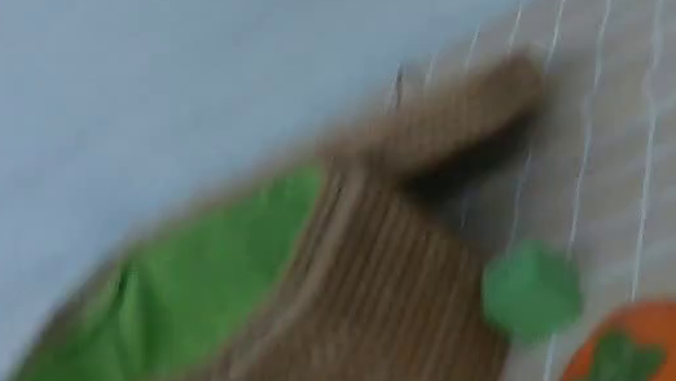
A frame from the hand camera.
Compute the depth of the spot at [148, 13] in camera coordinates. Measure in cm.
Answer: It's 96.8 cm away.
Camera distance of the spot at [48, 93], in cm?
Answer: The spot at [48, 93] sits about 104.4 cm away.
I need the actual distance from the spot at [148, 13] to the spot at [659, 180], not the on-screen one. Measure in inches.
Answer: Roughly 20.2 in in a straight line.
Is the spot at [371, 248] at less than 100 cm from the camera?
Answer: Yes
